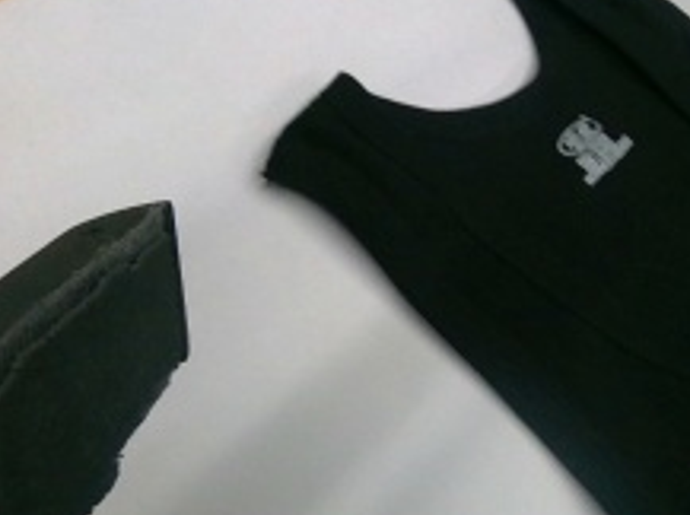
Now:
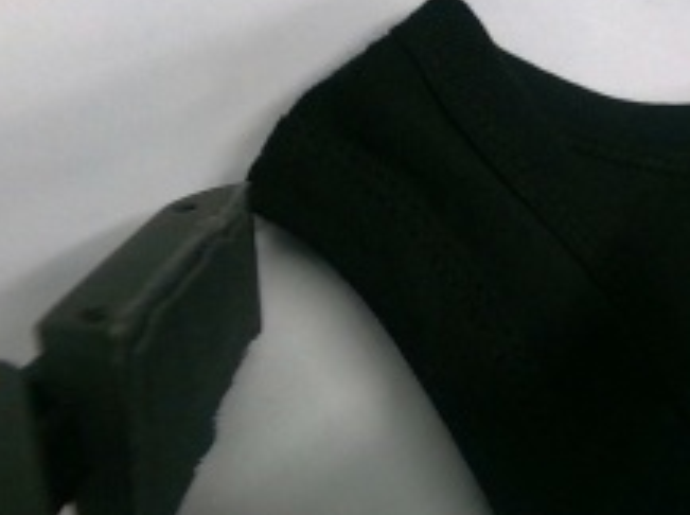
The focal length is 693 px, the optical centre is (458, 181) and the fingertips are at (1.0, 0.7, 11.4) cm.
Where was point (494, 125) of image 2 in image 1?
[376, 129]
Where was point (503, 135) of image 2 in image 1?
[381, 133]
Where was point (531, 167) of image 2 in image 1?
[396, 146]
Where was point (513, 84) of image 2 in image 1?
[381, 111]
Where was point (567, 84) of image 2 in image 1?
[410, 107]
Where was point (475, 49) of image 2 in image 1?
[361, 98]
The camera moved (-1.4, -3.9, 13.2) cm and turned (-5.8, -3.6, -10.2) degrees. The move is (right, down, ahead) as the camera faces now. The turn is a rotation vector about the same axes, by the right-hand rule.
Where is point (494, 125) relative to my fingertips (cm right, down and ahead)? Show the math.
Match in image 1: (376, 129)
Lens distortion: small
Without the rotation = (376, 129) rotated by (5.8, 3.6, 10.2) degrees = (436, 48)
Shift in y = 48 - 125 = -77 px
Pixels from centre = 48 - 181 = -133 px
Depth = (focal length * move down - pixels from centre * move ahead) / shift = (693 * (-3.9) - (-133) * 13.2) / (-77) = (-2702.7 - (-1755.6)) / (-77) = -947.1 / (-77) = 12.3 cm
Right of the camera = (x - centre x) * depth / focal length = (494 - 458) * 12.3 / 693 = 0.6 cm
Down from the camera = (y - centre y) * depth / focal length = (125 - 181) * 12.3 / 693 = -1.0 cm
Offset = (right, down, depth) - fingertips = (0.6, -1.0, 12.3) - (1.0, 0.7, 11.4) = (-0.4, -1.7, 0.9) cm
Is that point where the fingertips would close? maybe
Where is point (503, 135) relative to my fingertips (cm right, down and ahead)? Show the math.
Match in image 1: (381, 133)
Lens distortion: small
Without the rotation = (381, 133) rotated by (5.8, 3.6, 10.2) degrees = (440, 53)
Shift in y = 53 - 135 = -82 px
Pixels from centre = 53 - 181 = -128 px
Depth = (focal length * move down - pixels from centre * move ahead) / shift = (693 * (-3.9) - (-128) * 13.2) / (-82) = (-2702.7 - (-1689.6)) / (-82) = -1013.1 / (-82) = 12.4 cm
Right of the camera = (x - centre x) * depth / focal length = (503 - 458) * 12.4 / 693 = 0.8 cm
Down from the camera = (y - centre y) * depth / focal length = (135 - 181) * 12.4 / 693 = -0.8 cm
Offset = (right, down, depth) - fingertips = (0.8, -0.8, 12.4) - (1.0, 0.7, 11.4) = (-0.2, -1.5, 1.0) cm
Is that point where the fingertips would close? maybe
